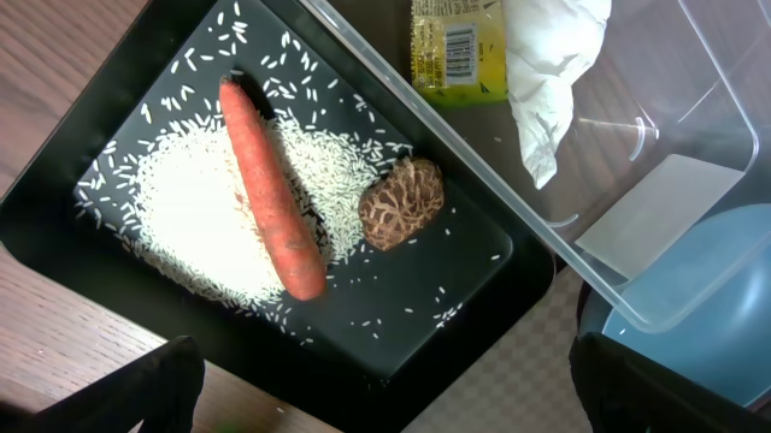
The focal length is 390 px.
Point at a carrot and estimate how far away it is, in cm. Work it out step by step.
Position in the image: (271, 193)
Opposite edges: (220, 86), (313, 297)
Apparent span = √((313 − 220)² + (297 − 86)²) = 231 px
True span ≈ 13.2 cm
Distance from the camera = focal length × true span / apparent span = 390 × 13.2 / 231 = 22.3 cm
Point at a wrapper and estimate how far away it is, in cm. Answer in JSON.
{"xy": [458, 48], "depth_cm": 21.0}
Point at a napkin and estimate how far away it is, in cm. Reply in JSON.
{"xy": [548, 60], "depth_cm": 22.6}
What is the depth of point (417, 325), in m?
0.298
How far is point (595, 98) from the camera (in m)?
0.264
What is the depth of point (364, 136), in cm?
24.3
